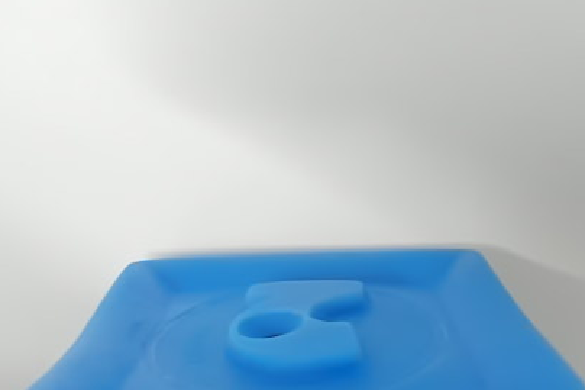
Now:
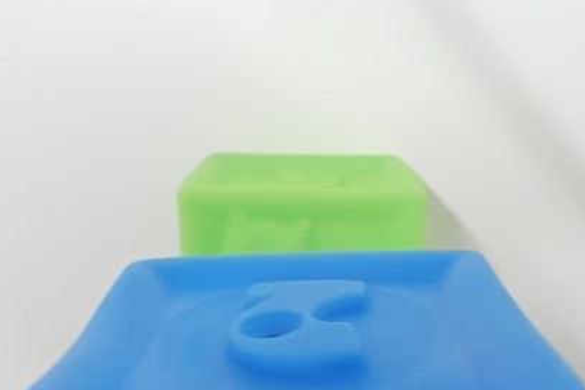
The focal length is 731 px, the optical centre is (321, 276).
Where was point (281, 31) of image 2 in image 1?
out of view
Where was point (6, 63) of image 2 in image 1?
out of view
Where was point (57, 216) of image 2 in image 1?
out of view
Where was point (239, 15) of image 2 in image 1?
out of view
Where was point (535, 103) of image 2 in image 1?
out of view
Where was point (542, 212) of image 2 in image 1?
out of view
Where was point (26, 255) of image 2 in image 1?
out of view
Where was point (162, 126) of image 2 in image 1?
out of view
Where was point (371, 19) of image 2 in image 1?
out of view
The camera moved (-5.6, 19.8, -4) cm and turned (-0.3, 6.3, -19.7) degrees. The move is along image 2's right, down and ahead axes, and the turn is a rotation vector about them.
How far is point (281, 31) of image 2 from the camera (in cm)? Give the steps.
Match in image 1: out of view, so can't triangulate
Estimated depth ≈ 19.6 cm
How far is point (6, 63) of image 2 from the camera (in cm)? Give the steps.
Match in image 1: out of view, so can't triangulate
Estimated depth ≈ 19.8 cm
